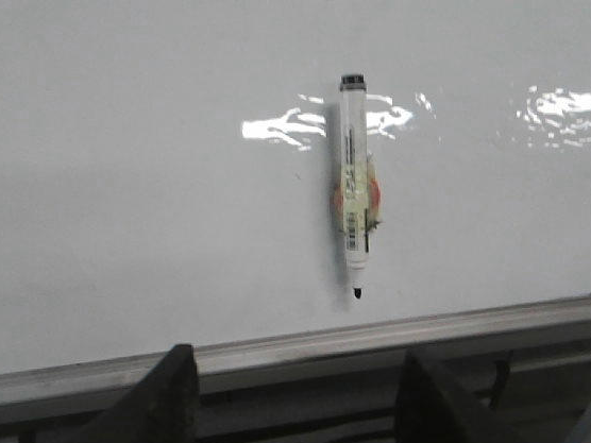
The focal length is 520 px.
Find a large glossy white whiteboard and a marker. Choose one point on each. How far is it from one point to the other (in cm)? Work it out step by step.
Large glossy white whiteboard: at (138, 217), depth ≈ 31.2 cm
Marker: at (356, 199), depth ≈ 30.8 cm
Offset in the image plane ≈ 13.0 cm
Depth offset = 31.2 - 30.8 = 0.4 cm
Straight-line distance = sqrt(offset in the image plane^2 + depth offset^2) = sqrt(13.0^2 + 0.4^2) = 13.0 cm
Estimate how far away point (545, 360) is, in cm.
47.0
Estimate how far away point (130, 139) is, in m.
0.306
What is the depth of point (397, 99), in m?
0.329
